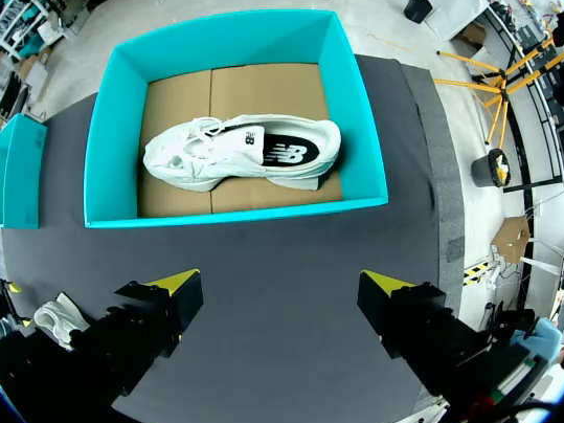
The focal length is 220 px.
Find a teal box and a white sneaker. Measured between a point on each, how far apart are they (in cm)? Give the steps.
Teal box: pixel (270, 36), depth ≈ 29.6 cm
White sneaker: pixel (289, 150), depth ≈ 30.4 cm
Difference in the image plane ≈ 20.2 cm
Depth difference = 30.4 - 29.6 = 0.8 cm
Distance = sqrt(difference in the image plane^2 + depth difference^2) = sqrt(20.2^2 + 0.8^2) = 20.2 cm
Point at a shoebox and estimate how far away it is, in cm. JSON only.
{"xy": [279, 61], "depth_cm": 36.8}
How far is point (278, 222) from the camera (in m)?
0.346
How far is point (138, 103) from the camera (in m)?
0.330
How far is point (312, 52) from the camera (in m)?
0.345
